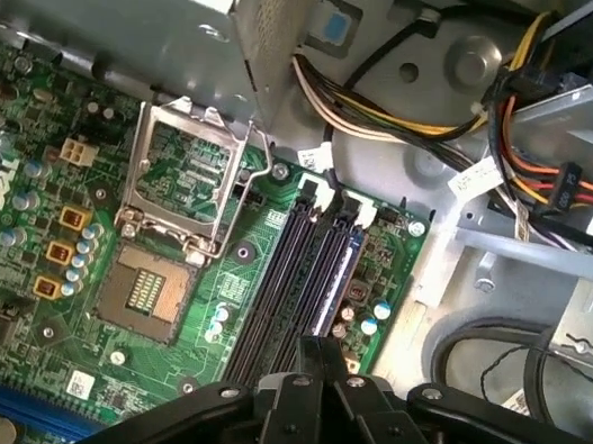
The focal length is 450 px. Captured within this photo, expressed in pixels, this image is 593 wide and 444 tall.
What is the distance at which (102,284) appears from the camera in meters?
0.215

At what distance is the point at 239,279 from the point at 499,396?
15.6cm

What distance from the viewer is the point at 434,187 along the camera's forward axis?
0.753 feet

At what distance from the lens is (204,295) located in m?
0.219

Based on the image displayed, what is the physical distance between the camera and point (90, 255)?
21.4 centimetres

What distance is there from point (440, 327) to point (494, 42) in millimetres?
150

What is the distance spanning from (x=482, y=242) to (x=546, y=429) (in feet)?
0.357

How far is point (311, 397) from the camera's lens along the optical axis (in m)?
0.107

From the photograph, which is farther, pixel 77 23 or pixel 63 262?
pixel 63 262

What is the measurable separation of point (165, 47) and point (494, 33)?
177mm

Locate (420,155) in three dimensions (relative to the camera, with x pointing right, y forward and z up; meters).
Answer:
(0.063, 0.228, 0.034)

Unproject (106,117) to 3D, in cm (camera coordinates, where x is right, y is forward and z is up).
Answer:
(-8.7, 20.1, 4.8)

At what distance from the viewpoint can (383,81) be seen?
8.82 inches

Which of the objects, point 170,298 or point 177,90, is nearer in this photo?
point 177,90

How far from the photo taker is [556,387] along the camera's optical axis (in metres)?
0.240

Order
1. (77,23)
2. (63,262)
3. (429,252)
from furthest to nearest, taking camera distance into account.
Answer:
1. (429,252)
2. (63,262)
3. (77,23)

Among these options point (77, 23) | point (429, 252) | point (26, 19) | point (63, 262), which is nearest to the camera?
point (77, 23)

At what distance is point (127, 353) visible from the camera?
0.724 feet

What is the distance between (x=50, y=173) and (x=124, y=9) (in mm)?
144

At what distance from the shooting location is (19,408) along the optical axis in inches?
8.31

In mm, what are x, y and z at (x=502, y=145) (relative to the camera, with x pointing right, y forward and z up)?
(84, 182, 31)

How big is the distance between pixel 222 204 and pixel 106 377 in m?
0.110
